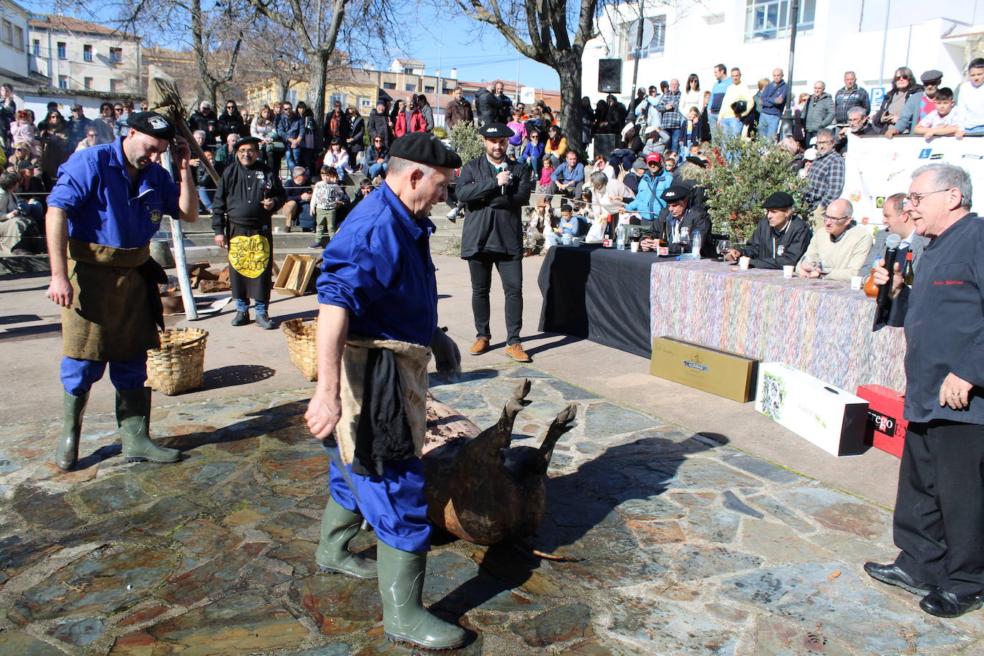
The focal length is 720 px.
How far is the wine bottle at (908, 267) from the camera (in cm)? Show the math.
Endpoints: (908, 249), (908, 286)
Actual span ≈ 22.0 cm
Apparent span = 286 - 249 = 37 px
Distance from the camera = focal length · actual span / apparent span = 720 · 22.0 / 37 = 428.1 cm
